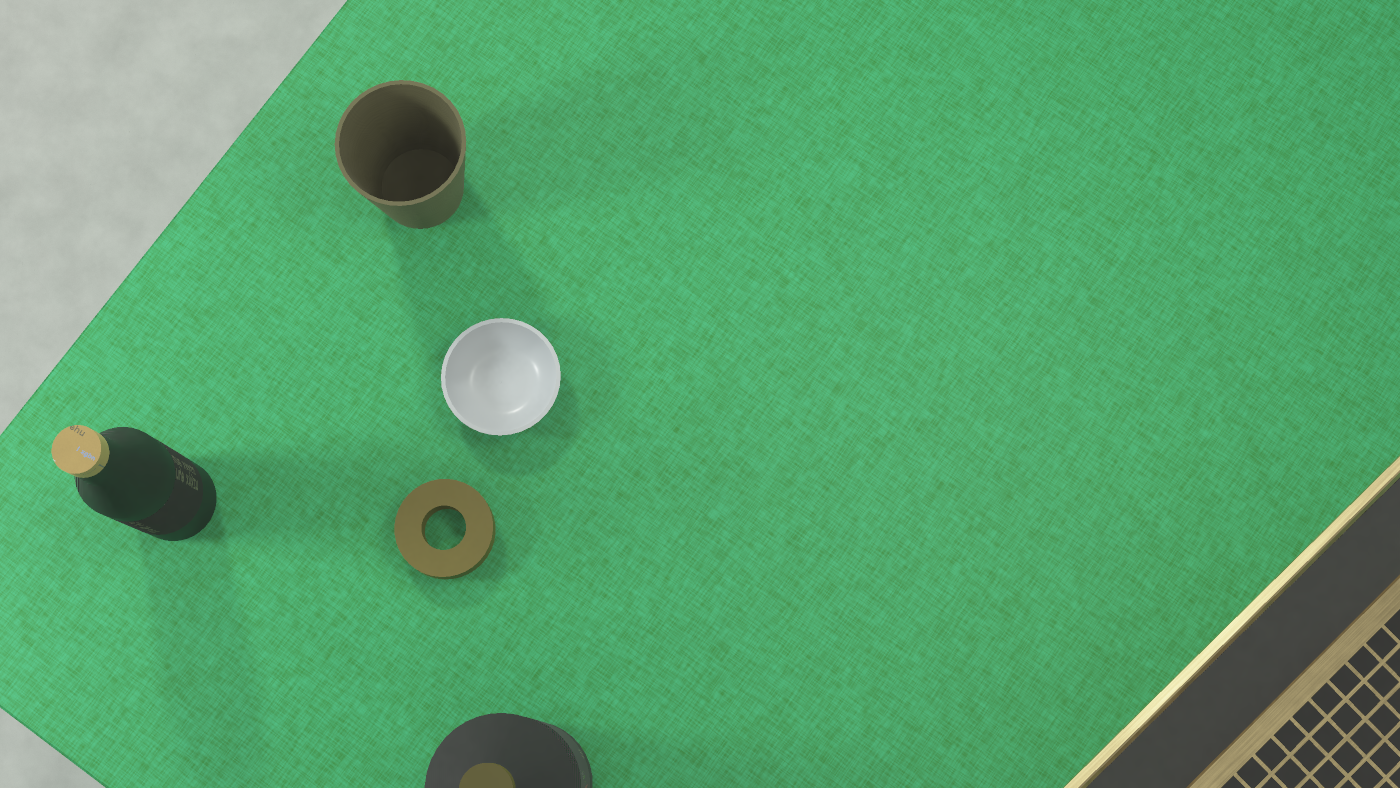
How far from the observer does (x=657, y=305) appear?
56.14 inches

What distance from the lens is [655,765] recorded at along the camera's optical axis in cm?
136.3

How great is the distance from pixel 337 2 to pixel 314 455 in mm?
1118

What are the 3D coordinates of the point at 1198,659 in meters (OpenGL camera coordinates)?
(0.307, -0.164, -1.187)

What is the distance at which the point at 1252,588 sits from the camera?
1.390m

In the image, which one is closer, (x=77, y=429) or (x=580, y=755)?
(x=77, y=429)

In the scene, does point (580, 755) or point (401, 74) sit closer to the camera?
point (580, 755)

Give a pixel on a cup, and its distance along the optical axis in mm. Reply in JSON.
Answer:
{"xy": [404, 152], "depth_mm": 1442}

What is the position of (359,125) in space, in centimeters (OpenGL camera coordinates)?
(-24.1, 19.0, -136.4)

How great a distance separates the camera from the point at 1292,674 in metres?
1.344

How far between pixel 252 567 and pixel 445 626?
146 mm

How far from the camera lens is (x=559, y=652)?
1378mm

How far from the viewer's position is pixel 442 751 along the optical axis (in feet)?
3.697

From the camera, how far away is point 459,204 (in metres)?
1.438

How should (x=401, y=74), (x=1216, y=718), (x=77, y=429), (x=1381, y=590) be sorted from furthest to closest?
(x=401, y=74) → (x=1381, y=590) → (x=1216, y=718) → (x=77, y=429)

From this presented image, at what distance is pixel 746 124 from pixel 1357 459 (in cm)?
51.4

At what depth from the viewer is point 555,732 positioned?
1197mm

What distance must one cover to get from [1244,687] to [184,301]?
80.2 cm
